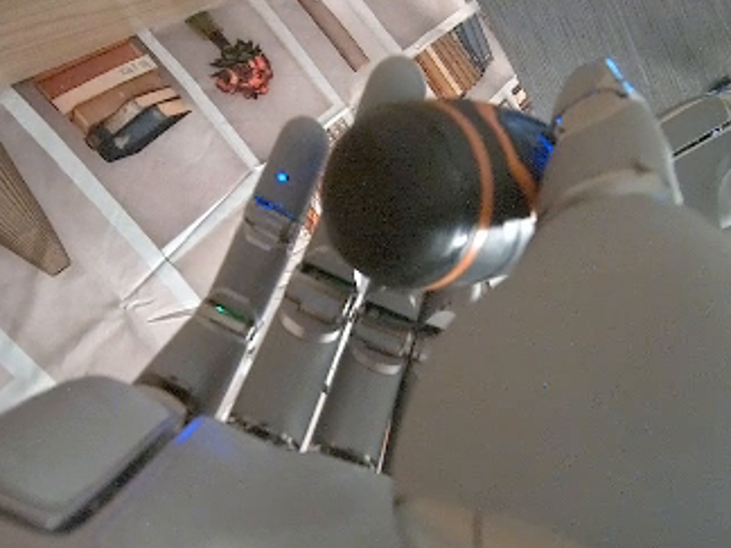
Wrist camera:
**Looking at this photo, what's the depth of point (55, 34)?**
46.5 cm.

**What's the range from the camera to point (93, 174)?**
Its depth is about 50.3 cm.

**distance point (93, 174) and point (127, 186)**
I get 3.1 cm.

**Give the depth of point (224, 138) relative to the camera.**
61.2 cm or so.

